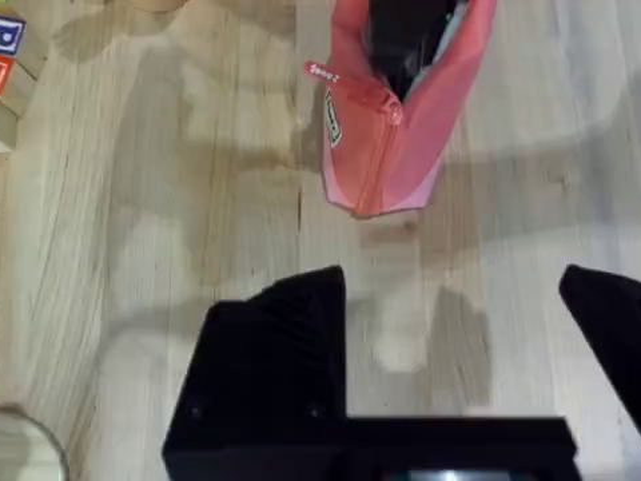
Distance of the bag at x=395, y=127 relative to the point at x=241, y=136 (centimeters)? The actual distance between the point at x=241, y=136 and the bag at x=395, y=127 is close to 14.0 cm.
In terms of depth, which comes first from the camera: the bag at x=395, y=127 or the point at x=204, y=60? Between the bag at x=395, y=127 and the point at x=204, y=60, the lens is nearest to the bag at x=395, y=127.
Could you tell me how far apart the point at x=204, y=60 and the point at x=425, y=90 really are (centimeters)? Measured in 3D, the distance from the point at x=204, y=60 to the point at x=425, y=90 is 18.9 cm.
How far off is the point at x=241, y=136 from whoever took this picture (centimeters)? The point at x=241, y=136 has a depth from the camera of 37.9 cm.
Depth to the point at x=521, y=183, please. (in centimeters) Looking through the camera, the point at x=521, y=183 is about 38.0 cm away.
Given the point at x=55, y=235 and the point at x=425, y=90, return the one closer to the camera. The point at x=55, y=235 and the point at x=425, y=90 differ in depth, and the closer of them is the point at x=425, y=90.
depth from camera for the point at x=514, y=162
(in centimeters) The point at x=514, y=162 appears at a camera distance of 38.4 cm.
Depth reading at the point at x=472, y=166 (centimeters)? Judging by eye, the point at x=472, y=166 is 38.2 cm from the camera.
